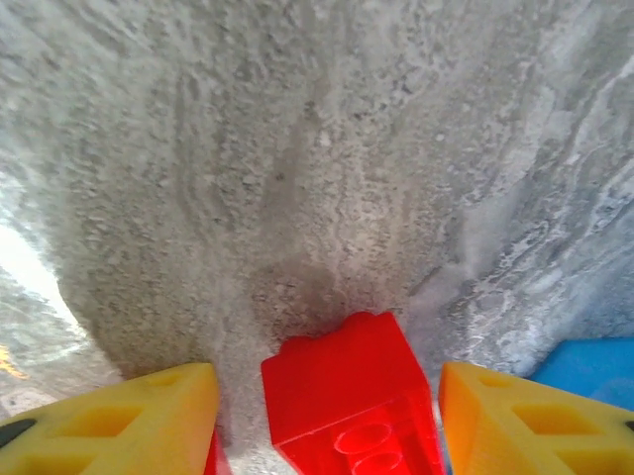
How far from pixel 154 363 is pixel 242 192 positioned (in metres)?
0.05

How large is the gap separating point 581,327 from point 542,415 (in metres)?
0.07

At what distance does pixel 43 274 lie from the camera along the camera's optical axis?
0.07m

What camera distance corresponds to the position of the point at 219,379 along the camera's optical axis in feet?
0.30

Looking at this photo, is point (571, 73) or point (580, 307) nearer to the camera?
point (571, 73)

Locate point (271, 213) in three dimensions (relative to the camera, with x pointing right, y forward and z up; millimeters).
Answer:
(-9, 69, 4)

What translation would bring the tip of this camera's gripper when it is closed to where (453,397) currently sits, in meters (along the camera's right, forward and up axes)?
(0.027, -0.010, 0.001)

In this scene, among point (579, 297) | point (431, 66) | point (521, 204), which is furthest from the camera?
point (579, 297)

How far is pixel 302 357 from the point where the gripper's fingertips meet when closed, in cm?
1.5

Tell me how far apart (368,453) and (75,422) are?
58 mm

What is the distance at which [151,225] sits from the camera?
65 millimetres

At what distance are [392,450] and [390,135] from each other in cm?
6.8

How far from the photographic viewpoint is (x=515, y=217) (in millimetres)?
85

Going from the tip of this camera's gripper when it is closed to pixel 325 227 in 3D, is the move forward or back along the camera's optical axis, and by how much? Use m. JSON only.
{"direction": "back", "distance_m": 0.019}

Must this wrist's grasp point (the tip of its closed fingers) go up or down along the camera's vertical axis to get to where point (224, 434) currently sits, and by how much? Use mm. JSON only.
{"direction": "down", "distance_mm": 20}

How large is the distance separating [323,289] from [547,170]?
5.2cm

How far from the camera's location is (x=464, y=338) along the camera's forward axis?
0.11m

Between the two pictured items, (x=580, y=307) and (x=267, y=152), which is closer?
(x=267, y=152)

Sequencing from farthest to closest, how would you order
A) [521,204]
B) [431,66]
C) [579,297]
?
[579,297]
[521,204]
[431,66]

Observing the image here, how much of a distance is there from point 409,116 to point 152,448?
6.8 centimetres

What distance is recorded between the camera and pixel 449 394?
0.280ft

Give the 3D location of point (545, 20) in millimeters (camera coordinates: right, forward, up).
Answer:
(35, 61, 34)

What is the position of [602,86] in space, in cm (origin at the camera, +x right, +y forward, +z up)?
(5.1, 7.0, 2.8)

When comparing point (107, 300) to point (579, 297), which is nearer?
point (107, 300)

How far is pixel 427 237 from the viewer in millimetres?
82

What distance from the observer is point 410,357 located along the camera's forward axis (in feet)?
0.25

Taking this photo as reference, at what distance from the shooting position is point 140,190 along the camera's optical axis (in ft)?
0.20
